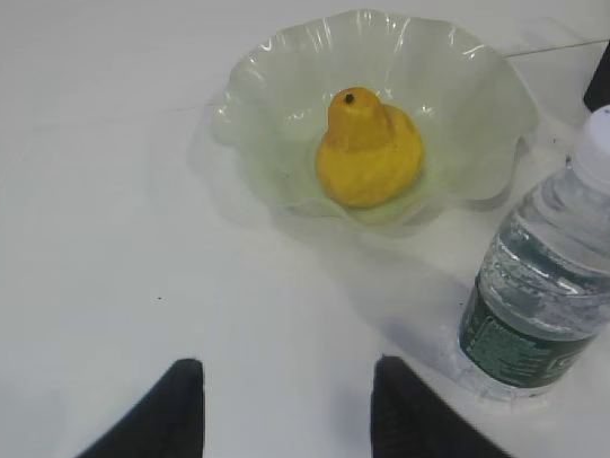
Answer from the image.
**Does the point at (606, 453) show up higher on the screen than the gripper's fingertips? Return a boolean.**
False.

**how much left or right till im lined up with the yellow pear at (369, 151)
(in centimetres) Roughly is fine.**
Just about 6 cm right.

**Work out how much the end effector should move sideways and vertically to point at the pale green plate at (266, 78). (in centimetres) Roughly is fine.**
It needs 1 cm left and 4 cm up.

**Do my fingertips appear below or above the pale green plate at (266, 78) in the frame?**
In the frame, the fingertips are below the pale green plate at (266, 78).

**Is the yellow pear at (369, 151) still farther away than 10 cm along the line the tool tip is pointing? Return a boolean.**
True

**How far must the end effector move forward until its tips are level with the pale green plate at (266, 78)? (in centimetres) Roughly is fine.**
About 35 cm along the axis.

